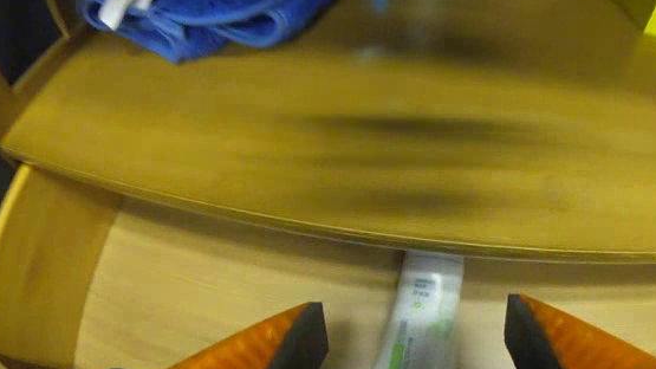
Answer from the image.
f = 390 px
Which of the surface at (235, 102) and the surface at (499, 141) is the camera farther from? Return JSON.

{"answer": "surface at (235, 102)"}

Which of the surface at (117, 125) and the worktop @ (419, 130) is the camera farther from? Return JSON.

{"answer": "surface at (117, 125)"}

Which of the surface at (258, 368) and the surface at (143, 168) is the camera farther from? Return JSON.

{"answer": "surface at (143, 168)"}

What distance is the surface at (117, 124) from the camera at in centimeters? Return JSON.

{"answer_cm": 18.8}

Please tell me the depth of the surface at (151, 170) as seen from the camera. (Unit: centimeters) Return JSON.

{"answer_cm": 16.6}

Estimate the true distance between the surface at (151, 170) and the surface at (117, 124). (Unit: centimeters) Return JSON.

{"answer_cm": 5.0}

